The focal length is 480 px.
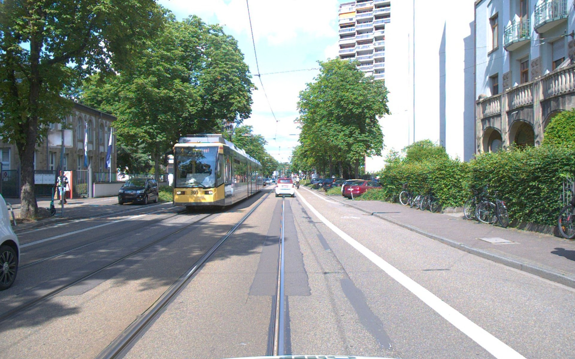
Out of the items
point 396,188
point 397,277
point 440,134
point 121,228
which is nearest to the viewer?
point 397,277

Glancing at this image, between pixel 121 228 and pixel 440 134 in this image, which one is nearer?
pixel 121 228

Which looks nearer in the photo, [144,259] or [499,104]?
[144,259]

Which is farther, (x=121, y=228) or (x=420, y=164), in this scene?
(x=420, y=164)

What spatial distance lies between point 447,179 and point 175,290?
15483mm

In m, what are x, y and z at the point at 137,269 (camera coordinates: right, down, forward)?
(-2.65, 1.51, 8.25)

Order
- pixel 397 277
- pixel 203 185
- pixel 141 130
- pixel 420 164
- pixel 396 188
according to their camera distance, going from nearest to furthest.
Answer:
pixel 397 277 → pixel 203 185 → pixel 420 164 → pixel 396 188 → pixel 141 130

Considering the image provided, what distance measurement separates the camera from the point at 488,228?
45.4 ft

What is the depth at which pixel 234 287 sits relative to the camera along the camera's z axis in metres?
6.89

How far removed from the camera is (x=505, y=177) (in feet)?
45.9

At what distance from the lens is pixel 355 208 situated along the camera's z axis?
26.4m

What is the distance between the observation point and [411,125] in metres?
51.8

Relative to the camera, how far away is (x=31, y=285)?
7070 millimetres

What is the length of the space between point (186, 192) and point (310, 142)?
169ft

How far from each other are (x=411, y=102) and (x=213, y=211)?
34667mm

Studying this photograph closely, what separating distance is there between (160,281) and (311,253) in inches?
140

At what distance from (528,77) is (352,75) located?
2495cm

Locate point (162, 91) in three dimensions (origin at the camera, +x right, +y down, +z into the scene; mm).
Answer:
(-9172, -5722, 34151)

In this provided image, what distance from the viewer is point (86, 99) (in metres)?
62.6

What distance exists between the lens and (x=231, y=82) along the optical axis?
4468 cm

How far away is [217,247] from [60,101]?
11941mm

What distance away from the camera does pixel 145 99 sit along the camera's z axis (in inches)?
1334

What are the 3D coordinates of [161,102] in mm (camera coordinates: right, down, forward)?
(-10253, -5581, 38032)
